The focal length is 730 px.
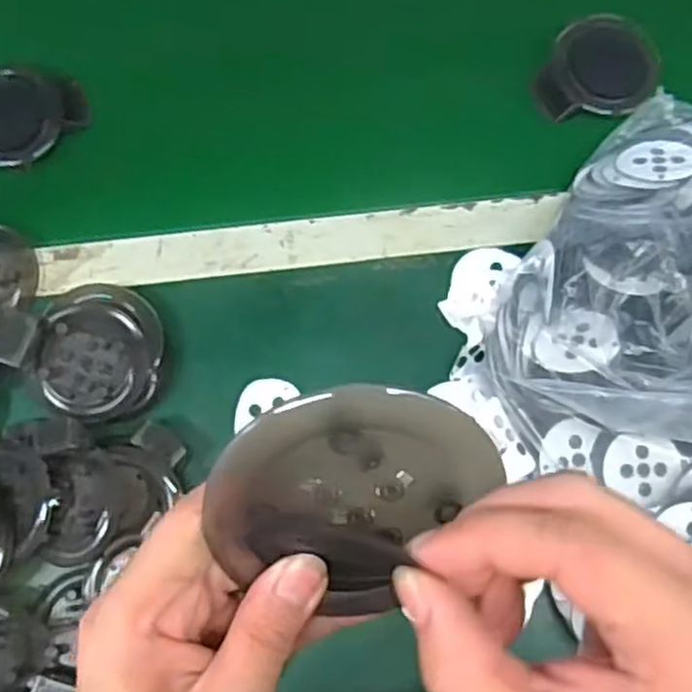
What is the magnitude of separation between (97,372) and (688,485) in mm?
446

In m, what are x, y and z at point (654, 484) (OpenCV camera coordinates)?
(0.226, 0.101, 0.510)

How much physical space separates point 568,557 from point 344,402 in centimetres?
7.3

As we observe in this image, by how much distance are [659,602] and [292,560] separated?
0.109 meters

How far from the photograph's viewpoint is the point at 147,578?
212 millimetres

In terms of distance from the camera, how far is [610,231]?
1.668 ft

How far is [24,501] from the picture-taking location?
56.2cm

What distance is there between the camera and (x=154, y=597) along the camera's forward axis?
211 millimetres

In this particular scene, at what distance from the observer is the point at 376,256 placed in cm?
61.3

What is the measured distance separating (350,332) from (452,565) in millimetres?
435

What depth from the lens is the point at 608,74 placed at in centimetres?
62.6

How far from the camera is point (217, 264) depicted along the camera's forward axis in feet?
2.026

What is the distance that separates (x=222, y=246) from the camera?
2.039 feet

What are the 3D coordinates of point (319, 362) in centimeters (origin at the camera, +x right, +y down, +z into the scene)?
(-2.0, 1.5, 60.3)

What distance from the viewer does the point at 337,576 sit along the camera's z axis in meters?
0.224

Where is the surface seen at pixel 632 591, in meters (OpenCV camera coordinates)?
(0.064, 0.055, 0.155)

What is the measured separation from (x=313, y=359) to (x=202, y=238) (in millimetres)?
133
